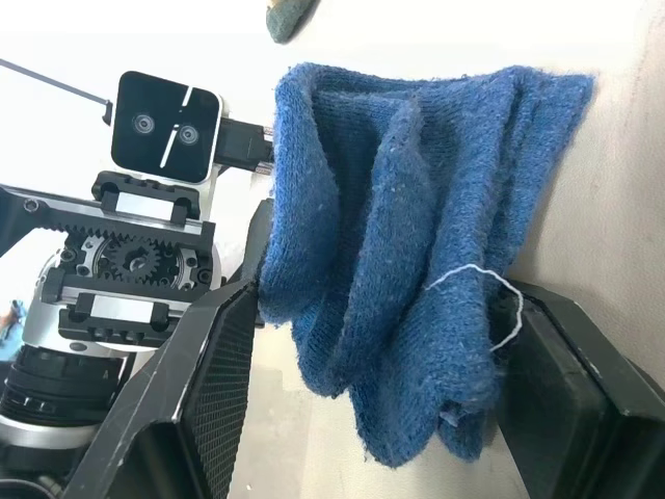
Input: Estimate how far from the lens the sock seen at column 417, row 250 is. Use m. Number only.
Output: 0.084
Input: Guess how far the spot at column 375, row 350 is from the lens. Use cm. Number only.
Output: 8.6
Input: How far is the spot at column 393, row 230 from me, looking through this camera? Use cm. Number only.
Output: 8.2
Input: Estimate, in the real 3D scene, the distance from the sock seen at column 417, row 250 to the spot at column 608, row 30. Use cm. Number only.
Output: 6.5
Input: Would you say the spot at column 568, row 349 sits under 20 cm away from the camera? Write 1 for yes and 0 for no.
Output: 1
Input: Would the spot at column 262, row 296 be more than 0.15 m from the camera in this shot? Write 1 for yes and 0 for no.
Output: 0
